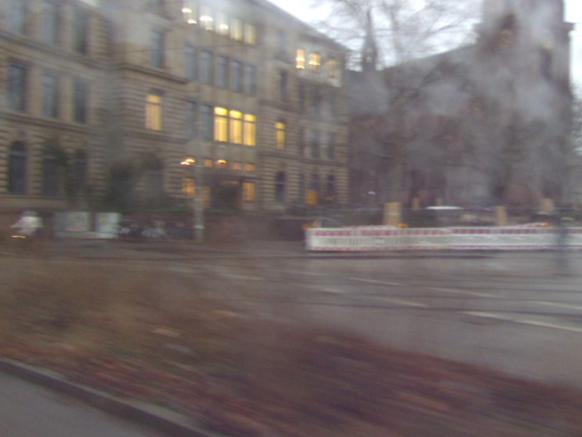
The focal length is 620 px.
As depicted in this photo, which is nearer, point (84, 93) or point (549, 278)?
point (549, 278)

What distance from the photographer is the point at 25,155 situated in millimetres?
39924

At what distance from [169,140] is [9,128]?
865 centimetres

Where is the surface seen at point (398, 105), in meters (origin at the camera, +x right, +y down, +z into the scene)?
(7.33, -7.48, 41.22)

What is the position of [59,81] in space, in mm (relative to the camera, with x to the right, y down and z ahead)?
(-14357, -8463, 41935)

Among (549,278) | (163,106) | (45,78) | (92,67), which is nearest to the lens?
(549,278)

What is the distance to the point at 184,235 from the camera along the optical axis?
3524cm

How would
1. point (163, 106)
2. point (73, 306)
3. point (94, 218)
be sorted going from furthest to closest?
1. point (163, 106)
2. point (94, 218)
3. point (73, 306)

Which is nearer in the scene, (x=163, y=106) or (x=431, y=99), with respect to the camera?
(x=431, y=99)

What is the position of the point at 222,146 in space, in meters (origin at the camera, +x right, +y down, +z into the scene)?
(-5.49, -5.86, 53.02)

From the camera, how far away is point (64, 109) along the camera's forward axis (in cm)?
4223

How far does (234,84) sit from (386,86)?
55.8 ft

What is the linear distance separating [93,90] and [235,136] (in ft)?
43.5

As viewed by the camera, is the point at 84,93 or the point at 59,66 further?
the point at 84,93

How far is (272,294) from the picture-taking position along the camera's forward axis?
12.6 m

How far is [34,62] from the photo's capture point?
1571 inches

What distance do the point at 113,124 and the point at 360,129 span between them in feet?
49.0

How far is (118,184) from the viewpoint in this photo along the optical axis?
38664mm

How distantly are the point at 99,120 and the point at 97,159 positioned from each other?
6.39 meters

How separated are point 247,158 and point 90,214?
1951 centimetres

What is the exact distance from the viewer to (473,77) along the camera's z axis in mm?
41814

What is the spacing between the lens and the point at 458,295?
1172cm

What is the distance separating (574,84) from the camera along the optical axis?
150 feet
